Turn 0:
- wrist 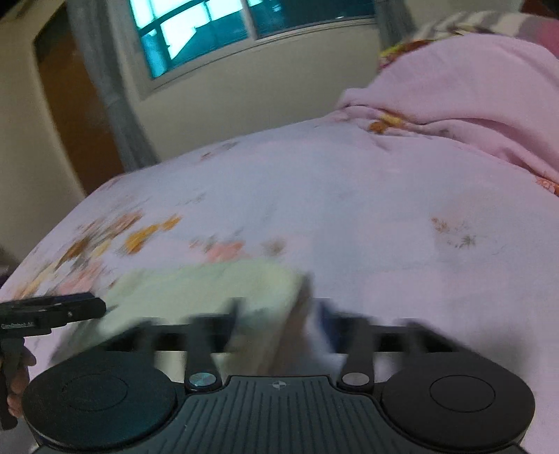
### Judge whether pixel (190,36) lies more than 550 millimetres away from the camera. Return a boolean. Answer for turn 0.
true

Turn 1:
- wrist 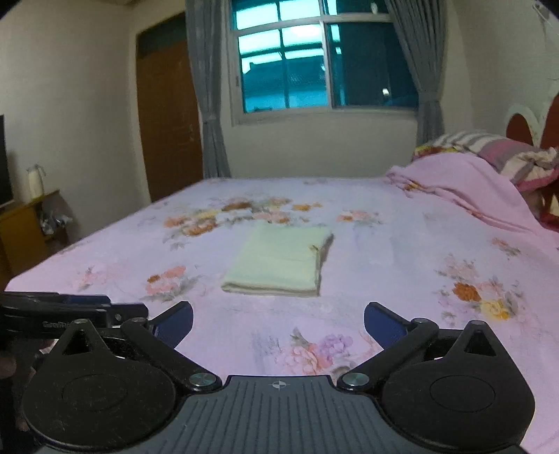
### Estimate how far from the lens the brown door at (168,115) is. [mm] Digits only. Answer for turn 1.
2270

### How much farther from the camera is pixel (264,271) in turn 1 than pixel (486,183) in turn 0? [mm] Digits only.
338

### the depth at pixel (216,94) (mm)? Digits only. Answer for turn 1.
2024

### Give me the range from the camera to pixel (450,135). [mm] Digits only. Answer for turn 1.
995

